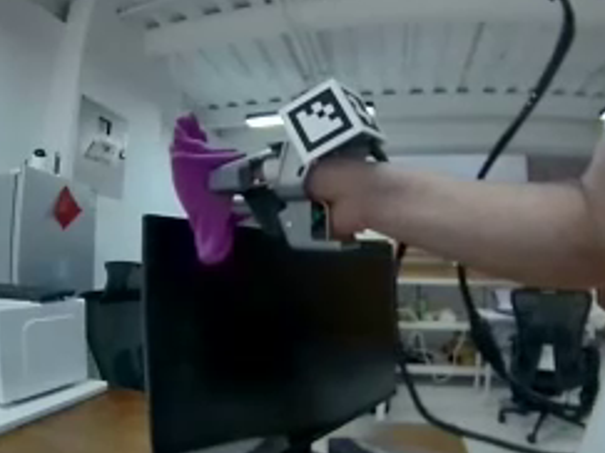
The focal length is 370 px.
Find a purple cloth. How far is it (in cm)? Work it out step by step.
Position in the image: (192, 163)
Opposite edges: (206, 133), (206, 262)
Size in the image = 262 − 133 = 129 px
Actual size ≈ 15.2 cm
Distance = focal length × actual size ÷ size in the image = 370 × 15.2 ÷ 129 = 43.6 cm
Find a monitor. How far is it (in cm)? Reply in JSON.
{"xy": [277, 342], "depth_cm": 52.1}
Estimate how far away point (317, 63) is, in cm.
292.2
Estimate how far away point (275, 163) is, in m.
0.374
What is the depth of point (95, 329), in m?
1.273
